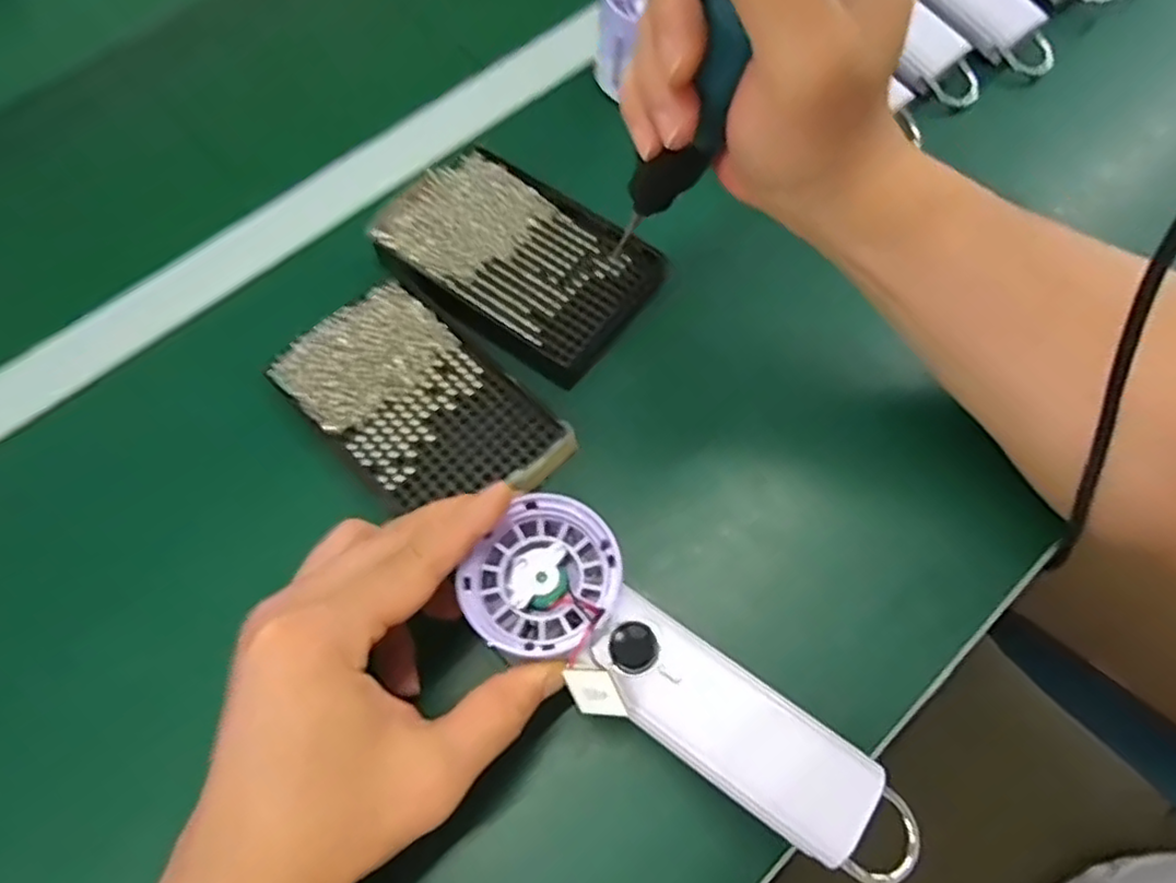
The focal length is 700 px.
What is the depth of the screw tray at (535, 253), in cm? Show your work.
Edges: (408, 186), (625, 328)
Actual size ≈ 14.2 cm
Size in the image = √((625 − 408)² + (328 − 186)²) = 259 px
Distance from the camera = focal length × actual size / size in the image = 700 × 14.2 / 259 = 38.4 cm
